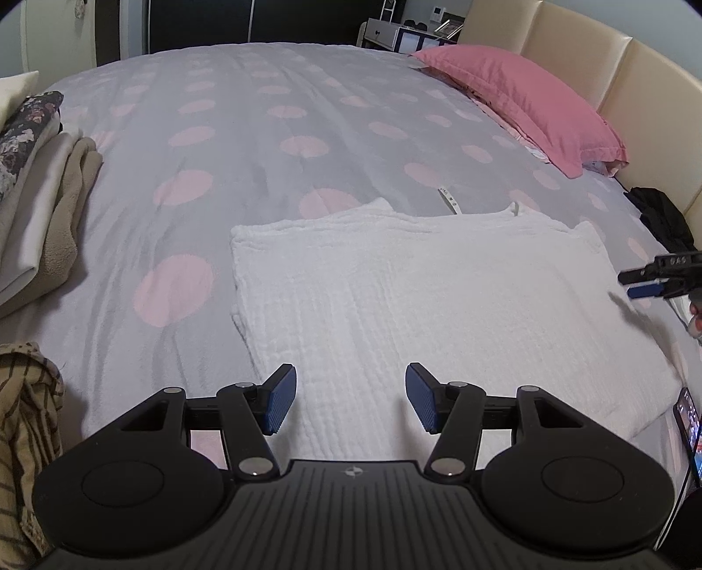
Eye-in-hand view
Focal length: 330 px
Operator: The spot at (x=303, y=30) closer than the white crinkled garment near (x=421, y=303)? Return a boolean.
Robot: false
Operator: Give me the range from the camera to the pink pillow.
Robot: approximately 65.7 cm
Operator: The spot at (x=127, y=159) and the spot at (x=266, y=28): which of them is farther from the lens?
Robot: the spot at (x=266, y=28)
